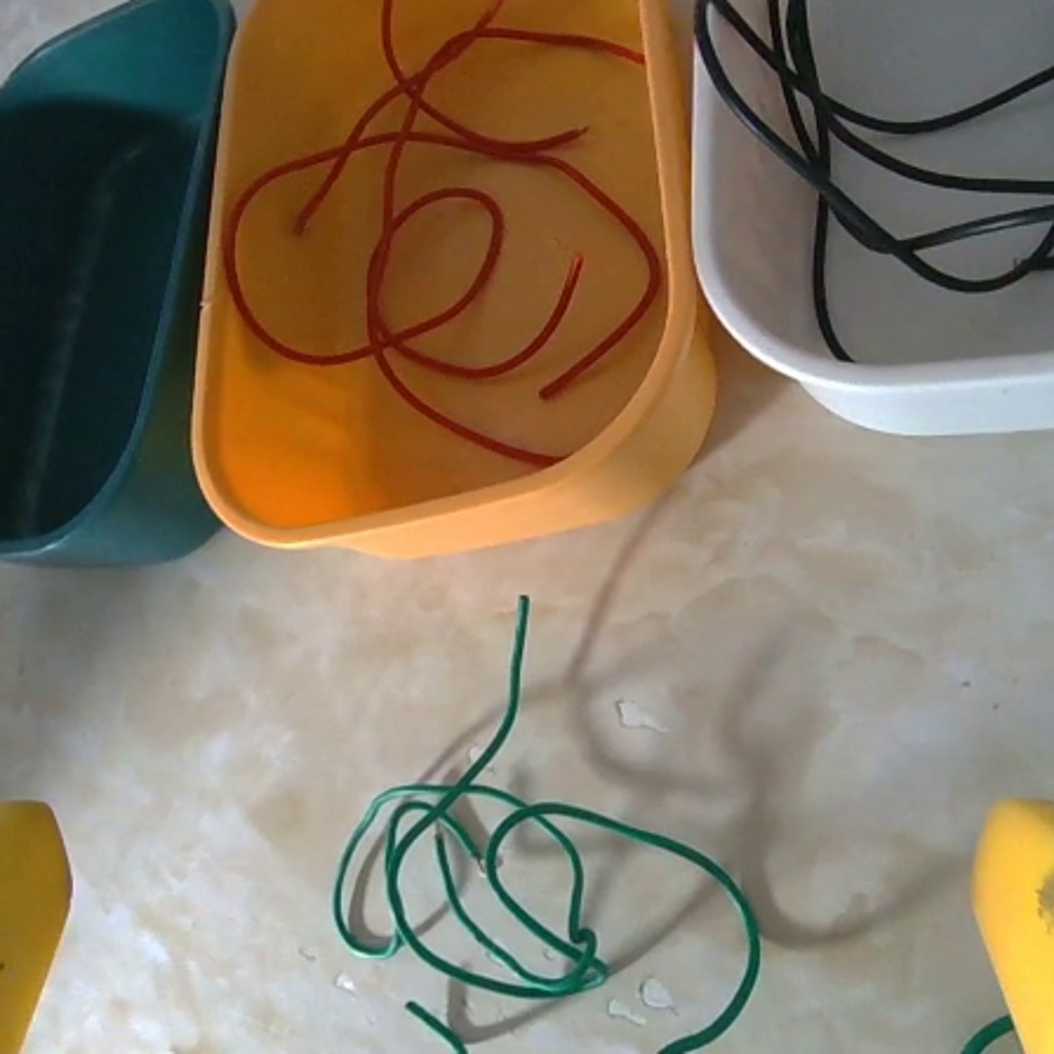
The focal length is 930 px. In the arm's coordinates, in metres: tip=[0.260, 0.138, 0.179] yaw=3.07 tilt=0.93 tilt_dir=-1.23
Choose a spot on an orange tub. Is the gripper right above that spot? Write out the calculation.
Orange tub: at (685, 396)
Where the gripper would land: (835, 852)
Offset right in the image ~ -0.015 m
Offset up in the image ~ 0.110 m
Image right, in the arm's axes = (cos(yaw), sin(yaw)) = (cos(3.07), sin(3.07)) = (-0.997, 0.072)
Image up, in the arm's axes = (-sin(yaw), cos(yaw)) = (-0.072, -0.997)
Move = offset right * image right + offset up * image up = -0.015 * (-0.997, 0.072) + 0.110 * (-0.072, -0.997) = (0.007, -0.111) m
Target = tip + move = (0.260, 0.138) + (0.007, -0.111) = (0.267, 0.027) m
Distance to move = sqrt(0.007**2 + (-0.111)**2) = 0.111 m
Lined up (within 0.02 m)? 0.111 >= 0.02, so no
